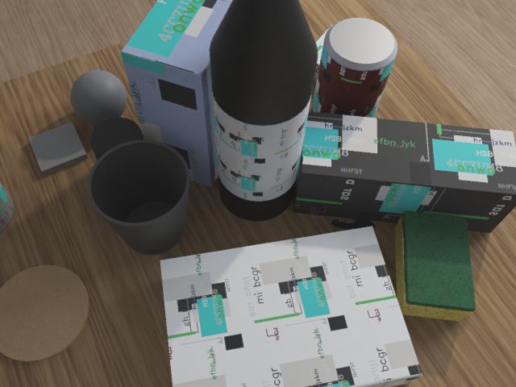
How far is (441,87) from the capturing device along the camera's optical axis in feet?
1.946

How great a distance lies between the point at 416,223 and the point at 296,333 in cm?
15.1

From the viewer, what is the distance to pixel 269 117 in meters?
0.360

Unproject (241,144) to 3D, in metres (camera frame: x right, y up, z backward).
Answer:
(-0.013, 0.038, -0.393)

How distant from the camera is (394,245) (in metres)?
0.488

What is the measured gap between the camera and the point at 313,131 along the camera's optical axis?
0.464m

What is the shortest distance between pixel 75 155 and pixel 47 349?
0.194 m

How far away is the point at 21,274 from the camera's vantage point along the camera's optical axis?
45.8 centimetres

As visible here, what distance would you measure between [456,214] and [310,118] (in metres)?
0.163

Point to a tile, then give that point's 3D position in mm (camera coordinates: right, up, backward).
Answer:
[57,148], at (-206, 46, -524)

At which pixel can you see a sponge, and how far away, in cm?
(434, 266), 44.1 cm

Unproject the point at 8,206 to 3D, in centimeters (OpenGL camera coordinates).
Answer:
(-23.4, -1.2, -47.9)

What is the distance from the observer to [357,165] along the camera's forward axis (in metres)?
0.447

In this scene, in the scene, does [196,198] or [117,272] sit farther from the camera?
[196,198]

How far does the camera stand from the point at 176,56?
38.7cm

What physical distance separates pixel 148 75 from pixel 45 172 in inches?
7.36

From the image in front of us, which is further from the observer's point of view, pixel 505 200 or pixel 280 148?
pixel 505 200

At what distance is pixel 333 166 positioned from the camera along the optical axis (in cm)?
44.5

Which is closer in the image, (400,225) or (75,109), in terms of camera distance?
(400,225)
